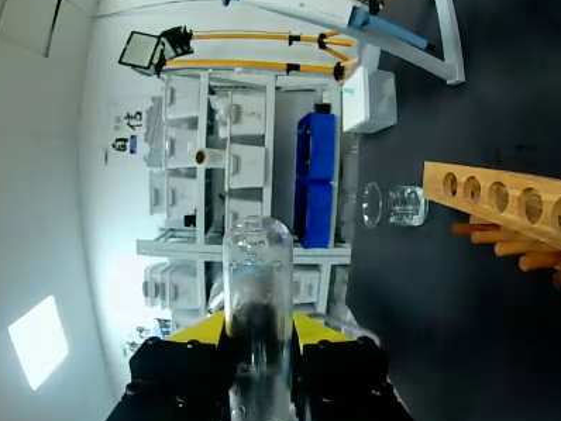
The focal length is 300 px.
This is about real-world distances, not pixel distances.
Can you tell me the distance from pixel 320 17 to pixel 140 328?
2.998m

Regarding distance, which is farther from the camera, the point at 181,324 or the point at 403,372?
the point at 181,324

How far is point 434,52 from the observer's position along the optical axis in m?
0.338

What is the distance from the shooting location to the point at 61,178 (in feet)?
6.436

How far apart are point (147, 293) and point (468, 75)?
2189mm

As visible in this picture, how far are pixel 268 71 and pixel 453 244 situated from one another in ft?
5.421

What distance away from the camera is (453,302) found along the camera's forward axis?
313mm

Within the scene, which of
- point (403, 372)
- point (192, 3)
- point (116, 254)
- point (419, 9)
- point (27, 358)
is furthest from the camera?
point (116, 254)

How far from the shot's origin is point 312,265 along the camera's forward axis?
2080mm

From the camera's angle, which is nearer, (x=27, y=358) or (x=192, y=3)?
(x=27, y=358)

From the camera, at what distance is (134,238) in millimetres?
2360

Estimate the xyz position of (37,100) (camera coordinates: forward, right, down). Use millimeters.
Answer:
(1517, -1759, -808)

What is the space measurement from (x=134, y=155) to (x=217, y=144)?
87.8 cm

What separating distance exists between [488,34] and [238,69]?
1.631 metres

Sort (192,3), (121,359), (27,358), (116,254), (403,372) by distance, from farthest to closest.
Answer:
(121,359), (116,254), (192,3), (27,358), (403,372)

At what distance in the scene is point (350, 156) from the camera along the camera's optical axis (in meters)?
2.079

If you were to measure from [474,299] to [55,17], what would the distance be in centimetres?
276.7

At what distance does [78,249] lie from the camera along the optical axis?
2238 millimetres

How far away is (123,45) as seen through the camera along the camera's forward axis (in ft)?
6.741

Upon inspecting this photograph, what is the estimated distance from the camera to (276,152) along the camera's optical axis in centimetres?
232.3

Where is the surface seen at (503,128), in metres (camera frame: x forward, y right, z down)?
(0.229, 0.227, -0.080)

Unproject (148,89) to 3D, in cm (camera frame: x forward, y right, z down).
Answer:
(215.0, -108.2, -101.1)

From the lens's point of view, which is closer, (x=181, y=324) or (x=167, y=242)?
(x=167, y=242)
